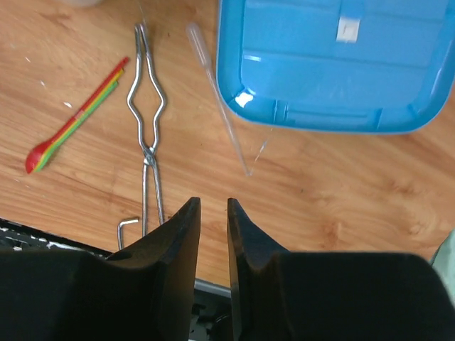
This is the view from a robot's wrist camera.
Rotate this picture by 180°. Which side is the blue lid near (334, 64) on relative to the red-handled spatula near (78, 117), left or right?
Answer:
left
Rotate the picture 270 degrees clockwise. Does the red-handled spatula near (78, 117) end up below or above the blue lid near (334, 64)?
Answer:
below
